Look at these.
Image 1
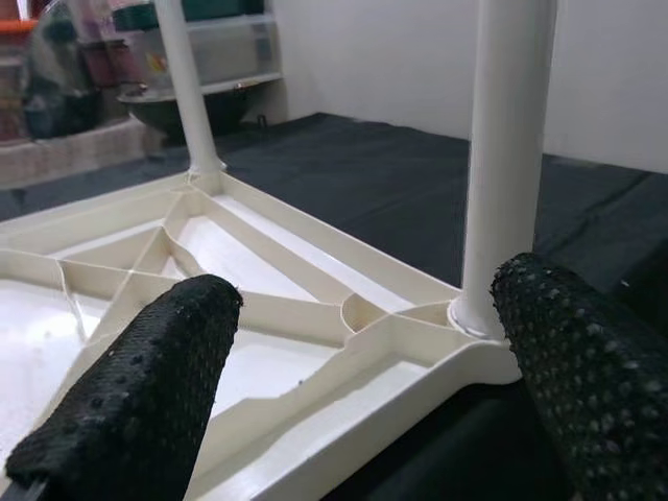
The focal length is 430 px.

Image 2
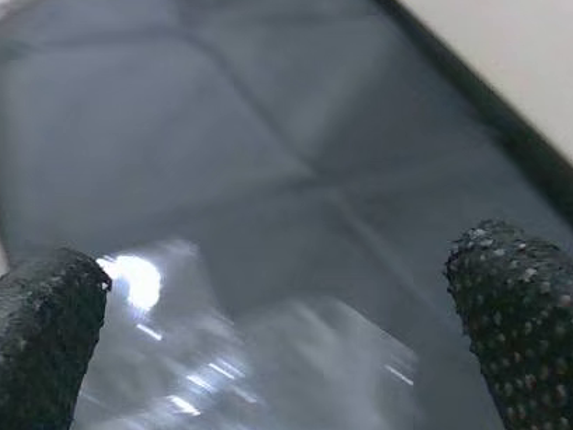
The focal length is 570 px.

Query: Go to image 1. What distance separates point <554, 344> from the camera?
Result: 76 millimetres
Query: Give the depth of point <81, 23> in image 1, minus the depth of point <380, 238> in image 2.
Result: 884 millimetres
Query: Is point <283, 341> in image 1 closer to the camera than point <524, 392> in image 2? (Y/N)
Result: N
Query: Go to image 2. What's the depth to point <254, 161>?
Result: 302 millimetres
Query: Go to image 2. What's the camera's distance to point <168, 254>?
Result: 245 millimetres
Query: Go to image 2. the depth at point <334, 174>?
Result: 297 millimetres
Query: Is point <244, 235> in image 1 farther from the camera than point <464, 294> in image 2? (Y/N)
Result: Y
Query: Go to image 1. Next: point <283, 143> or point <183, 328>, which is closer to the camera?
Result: point <183, 328>
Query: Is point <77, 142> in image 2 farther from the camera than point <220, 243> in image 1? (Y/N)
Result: N
